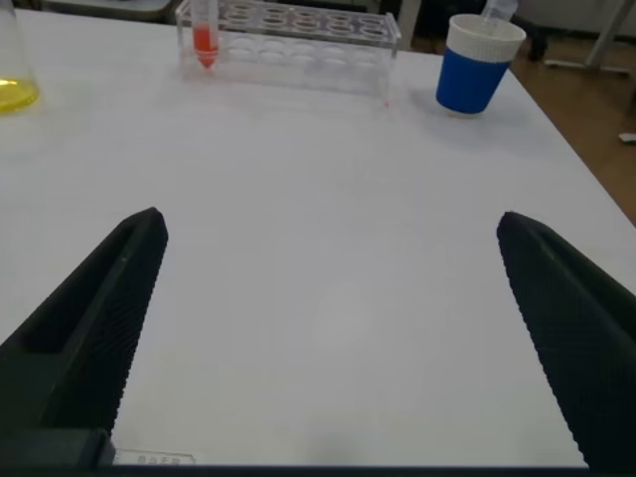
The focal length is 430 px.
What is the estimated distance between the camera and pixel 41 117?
1.315 ft

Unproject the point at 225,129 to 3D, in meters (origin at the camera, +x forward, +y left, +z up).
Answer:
(0.424, 0.092, 0.108)

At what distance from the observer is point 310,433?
0.218 metres

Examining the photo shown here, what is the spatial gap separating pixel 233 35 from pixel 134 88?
12.7cm

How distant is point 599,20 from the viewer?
10.742ft

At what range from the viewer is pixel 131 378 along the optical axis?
0.744ft

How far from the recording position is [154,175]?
0.357 m

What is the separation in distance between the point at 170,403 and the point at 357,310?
125 mm

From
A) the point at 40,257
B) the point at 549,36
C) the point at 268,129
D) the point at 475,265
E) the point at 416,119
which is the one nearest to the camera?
the point at 40,257

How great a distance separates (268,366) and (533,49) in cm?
314.7

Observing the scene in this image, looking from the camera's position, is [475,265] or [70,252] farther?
[475,265]

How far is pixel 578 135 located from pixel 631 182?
14.57 inches

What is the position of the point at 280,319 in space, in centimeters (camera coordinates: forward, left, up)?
(26.7, 2.4, -5.1)

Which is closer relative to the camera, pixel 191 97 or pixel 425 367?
pixel 425 367

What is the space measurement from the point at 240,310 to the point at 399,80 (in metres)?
0.413

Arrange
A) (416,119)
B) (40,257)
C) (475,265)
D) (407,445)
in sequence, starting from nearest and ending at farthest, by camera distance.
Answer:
(407,445) → (40,257) → (475,265) → (416,119)

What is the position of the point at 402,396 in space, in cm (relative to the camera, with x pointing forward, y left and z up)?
(24.0, -4.6, -8.8)

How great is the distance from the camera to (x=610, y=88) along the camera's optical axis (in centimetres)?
262.0

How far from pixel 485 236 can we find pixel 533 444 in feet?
0.540

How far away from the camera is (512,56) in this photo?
1.488 feet

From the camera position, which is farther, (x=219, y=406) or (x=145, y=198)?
(x=145, y=198)

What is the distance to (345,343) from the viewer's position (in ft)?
0.853

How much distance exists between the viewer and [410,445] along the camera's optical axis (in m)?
0.221
